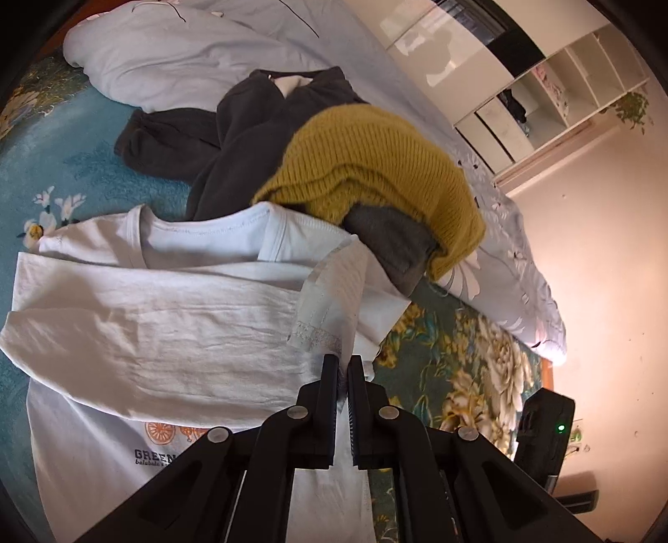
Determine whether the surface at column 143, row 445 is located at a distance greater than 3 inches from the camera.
yes

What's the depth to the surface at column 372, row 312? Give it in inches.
approximately 9.5 inches

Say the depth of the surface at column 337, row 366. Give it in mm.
approximately 111 millimetres

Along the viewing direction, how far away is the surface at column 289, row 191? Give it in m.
approximately 0.178 metres

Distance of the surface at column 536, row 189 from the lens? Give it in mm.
approximately 2177 millimetres

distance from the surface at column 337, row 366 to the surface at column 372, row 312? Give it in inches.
approximately 5.3 inches

